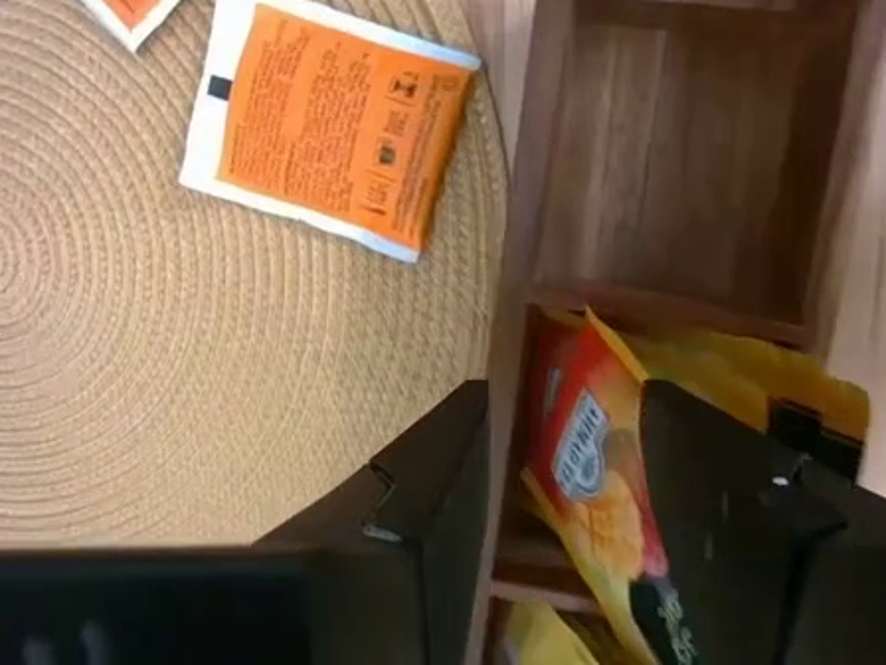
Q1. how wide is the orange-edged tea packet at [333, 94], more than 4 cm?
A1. Yes

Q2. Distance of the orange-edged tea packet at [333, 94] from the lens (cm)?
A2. 19.3

